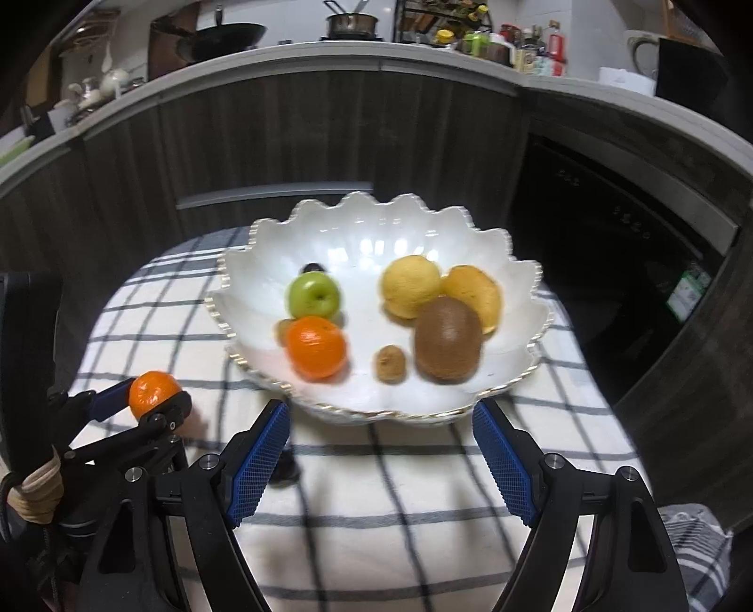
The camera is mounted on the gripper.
**Please work out how wide the kiwi at (x=448, y=336) is. Round it.**
5 cm

**What's the depth of the green apple at (x=312, y=294) in this frame? Round it.**
23 cm

**Estimate the distance from the camera to the white scalloped bowl at (x=356, y=237). Round it.**
33 cm

